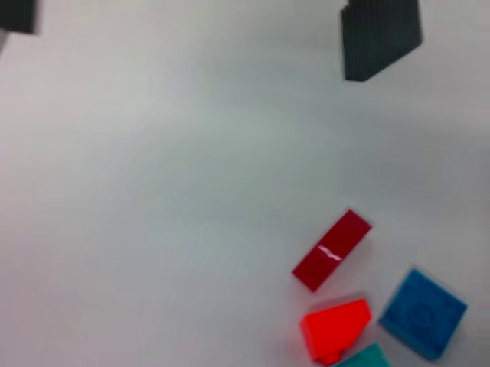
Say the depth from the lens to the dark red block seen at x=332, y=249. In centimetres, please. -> The dark red block seen at x=332, y=249 has a depth from the camera of 23.9 centimetres.
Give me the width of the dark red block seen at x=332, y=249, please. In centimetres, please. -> Side to side, the width of the dark red block seen at x=332, y=249 is about 1.5 centimetres.
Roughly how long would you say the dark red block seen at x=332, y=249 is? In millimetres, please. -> The maximum extent of the dark red block seen at x=332, y=249 is roughly 47 millimetres.
